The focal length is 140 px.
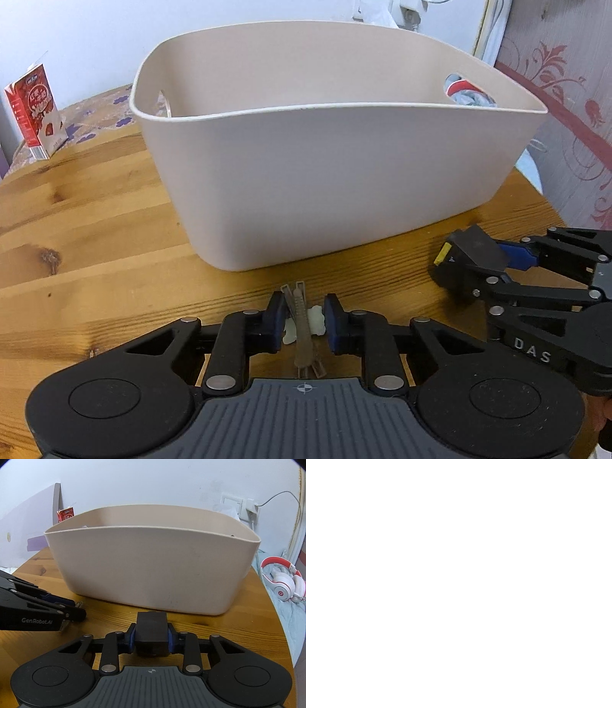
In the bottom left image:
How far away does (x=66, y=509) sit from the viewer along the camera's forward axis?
1.213ft

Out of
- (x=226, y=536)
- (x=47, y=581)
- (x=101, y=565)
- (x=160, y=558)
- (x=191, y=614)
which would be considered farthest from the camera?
(x=47, y=581)

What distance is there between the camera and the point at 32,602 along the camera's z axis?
0.318 ft

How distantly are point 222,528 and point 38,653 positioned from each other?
37.6 centimetres

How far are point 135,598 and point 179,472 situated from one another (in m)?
0.52

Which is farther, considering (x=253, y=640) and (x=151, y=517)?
(x=151, y=517)

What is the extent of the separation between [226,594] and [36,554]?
1.939 ft

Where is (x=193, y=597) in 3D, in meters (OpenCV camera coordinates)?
(0.047, 0.004, 0.157)

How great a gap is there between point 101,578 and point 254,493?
0.61 metres

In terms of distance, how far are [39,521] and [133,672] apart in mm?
919

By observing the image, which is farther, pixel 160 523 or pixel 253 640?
pixel 160 523

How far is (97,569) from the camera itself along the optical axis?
15.2cm

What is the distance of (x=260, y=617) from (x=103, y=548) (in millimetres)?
244

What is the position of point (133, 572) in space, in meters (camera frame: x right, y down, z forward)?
(-0.019, -0.021, 0.144)

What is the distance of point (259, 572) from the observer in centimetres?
37.1

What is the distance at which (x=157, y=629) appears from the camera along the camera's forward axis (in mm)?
121

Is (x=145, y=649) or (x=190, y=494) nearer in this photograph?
(x=145, y=649)

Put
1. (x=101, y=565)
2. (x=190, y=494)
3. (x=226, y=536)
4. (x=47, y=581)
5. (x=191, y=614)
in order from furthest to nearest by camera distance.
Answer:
(x=190, y=494)
(x=47, y=581)
(x=191, y=614)
(x=101, y=565)
(x=226, y=536)

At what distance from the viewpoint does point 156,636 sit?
11.5 centimetres

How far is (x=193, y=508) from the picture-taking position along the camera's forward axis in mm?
248

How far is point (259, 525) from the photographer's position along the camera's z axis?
415mm

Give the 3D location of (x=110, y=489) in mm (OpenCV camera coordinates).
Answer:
(-180, -449, 477)

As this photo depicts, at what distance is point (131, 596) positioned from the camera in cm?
17.3
